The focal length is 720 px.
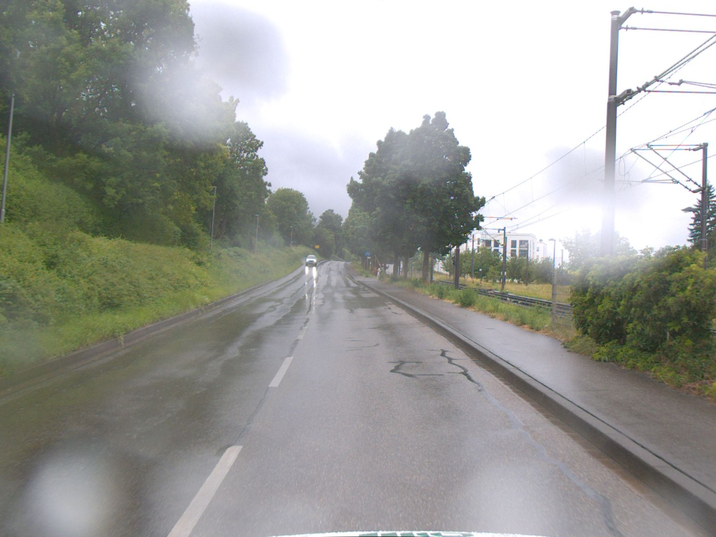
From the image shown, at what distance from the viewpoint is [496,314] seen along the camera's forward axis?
68.0ft

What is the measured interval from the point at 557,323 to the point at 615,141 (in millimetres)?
4045

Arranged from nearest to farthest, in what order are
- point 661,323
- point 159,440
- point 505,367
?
point 159,440 < point 661,323 < point 505,367

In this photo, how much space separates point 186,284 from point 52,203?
1003cm

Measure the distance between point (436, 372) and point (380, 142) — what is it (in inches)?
2146

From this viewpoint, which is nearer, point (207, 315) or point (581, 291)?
point (581, 291)

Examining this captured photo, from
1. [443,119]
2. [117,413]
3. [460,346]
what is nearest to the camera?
[117,413]

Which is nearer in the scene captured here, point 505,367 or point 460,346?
point 505,367

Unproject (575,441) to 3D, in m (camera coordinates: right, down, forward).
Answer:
(1.95, 1.48, 6.45)

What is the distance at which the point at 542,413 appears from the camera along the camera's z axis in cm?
776

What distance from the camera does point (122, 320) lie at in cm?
1441

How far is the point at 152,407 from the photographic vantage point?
7895 mm

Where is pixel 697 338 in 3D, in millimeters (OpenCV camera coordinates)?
(4259, 834, 8944)

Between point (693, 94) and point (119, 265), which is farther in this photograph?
point (119, 265)

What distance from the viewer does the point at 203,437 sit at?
21.8 ft

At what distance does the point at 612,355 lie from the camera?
10.8 meters

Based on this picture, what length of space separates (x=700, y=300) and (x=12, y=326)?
376 inches

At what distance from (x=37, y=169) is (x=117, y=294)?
20.9m

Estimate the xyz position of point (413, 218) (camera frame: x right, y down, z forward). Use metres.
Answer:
(3.26, -2.81, 42.40)

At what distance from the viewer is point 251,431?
6813 millimetres

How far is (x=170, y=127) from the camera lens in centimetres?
4037

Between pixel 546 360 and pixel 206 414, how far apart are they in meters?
5.41

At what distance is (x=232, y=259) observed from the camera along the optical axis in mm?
52918
